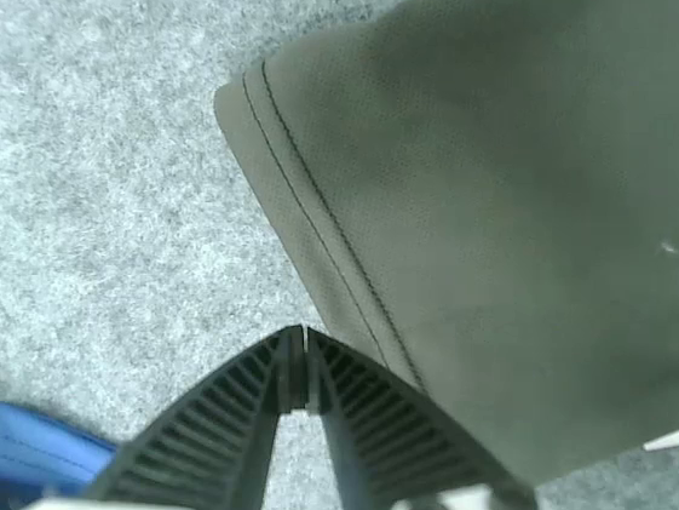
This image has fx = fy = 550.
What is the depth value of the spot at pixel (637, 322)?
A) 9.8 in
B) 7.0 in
B
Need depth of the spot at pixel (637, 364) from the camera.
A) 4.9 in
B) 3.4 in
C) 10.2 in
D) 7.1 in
D
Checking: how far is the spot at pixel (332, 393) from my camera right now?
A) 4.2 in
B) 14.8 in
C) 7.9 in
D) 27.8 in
A
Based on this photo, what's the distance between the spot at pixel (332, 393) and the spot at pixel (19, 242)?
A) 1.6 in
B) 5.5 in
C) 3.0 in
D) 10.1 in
B
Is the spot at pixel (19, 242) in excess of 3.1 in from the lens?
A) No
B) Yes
B
